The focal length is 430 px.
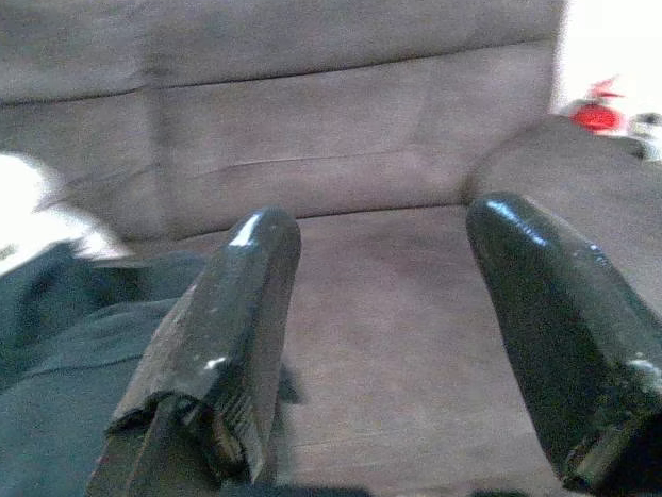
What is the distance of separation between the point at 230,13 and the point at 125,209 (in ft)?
1.542

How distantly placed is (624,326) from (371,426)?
1.792ft

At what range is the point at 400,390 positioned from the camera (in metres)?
0.572

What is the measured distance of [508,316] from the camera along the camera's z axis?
86mm

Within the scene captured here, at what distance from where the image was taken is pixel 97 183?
3.014 feet

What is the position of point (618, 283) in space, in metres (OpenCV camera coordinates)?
(0.043, 0.005, 0.063)

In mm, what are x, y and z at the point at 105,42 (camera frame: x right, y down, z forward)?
(-472, -433, 893)

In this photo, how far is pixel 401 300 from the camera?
66.5 cm

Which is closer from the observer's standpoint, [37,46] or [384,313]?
[384,313]

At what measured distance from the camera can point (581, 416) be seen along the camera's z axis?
6.2 centimetres

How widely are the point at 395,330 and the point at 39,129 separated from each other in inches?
33.18

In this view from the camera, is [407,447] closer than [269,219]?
No

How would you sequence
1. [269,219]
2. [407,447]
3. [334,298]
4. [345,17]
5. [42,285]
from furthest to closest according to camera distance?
[345,17], [334,298], [407,447], [42,285], [269,219]

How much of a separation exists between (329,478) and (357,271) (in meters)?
0.316

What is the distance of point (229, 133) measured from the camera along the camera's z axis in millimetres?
900

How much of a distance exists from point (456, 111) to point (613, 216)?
1.266ft

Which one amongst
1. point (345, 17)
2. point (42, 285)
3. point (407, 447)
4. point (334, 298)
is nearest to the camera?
point (42, 285)

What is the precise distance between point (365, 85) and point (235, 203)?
36.7 cm

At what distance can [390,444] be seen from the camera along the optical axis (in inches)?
22.00

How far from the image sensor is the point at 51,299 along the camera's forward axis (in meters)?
0.297

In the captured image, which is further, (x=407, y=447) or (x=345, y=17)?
(x=345, y=17)

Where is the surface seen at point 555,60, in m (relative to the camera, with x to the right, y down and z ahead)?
(0.471, -0.397, 0.898)

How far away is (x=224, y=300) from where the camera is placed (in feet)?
0.207
